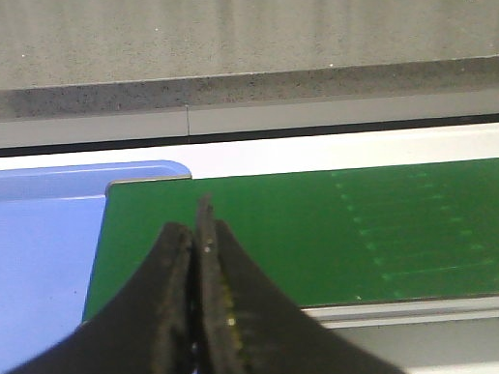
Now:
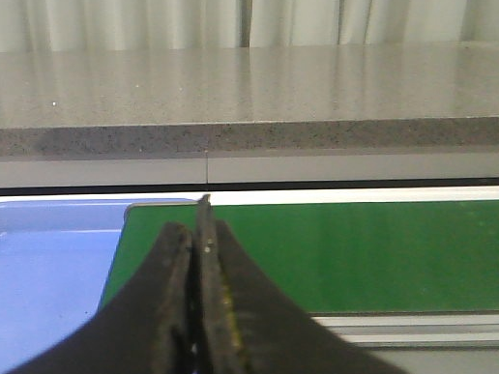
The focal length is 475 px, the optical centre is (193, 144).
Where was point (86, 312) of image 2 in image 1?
[75, 292]
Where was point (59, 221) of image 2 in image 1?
[41, 189]
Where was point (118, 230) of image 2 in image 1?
[102, 198]
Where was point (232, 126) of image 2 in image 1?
[212, 79]
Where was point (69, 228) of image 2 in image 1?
[52, 195]
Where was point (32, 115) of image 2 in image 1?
[1, 72]
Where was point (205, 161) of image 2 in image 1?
[186, 114]
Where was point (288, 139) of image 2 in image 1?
[270, 89]
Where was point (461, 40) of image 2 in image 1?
out of view
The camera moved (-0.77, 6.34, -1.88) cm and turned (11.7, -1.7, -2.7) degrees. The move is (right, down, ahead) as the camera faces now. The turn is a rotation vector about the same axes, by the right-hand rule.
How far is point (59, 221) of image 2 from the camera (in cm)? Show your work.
Same point in image 1: (41, 189)
Lens distortion: small
Corrected for the turn = (41, 189) rotated by (-11.7, 1.7, 2.7) degrees = (46, 282)
Shift in y = 282 - 221 = 61 px
Pixels from centre = 282 - 144 = 138 px
Depth = (focal length × move down - pixels from centre × move ahead) / shift = (475 × 6.34 - 138 × (-1.88)) / 61 = (3011.5 - (-259.44)) / 61 = 3270.94 / 61 = 53.6 cm
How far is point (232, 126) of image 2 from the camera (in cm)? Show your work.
Same point in image 1: (212, 79)
Lens distortion: small
Corrected for the turn = (212, 79) rotated by (-11.7, 1.7, 2.7) degrees = (227, 178)
Shift in y = 178 - 126 = 52 px
Pixels from centre = 178 - 144 = 34 px
Depth = (focal length × move down - pixels from centre × move ahead) / shift = (475 × 6.34 - 34 × (-1.88)) / 52 = (3011.5 - (-63.92)) / 52 = 3075.42 / 52 = 59.1 cm
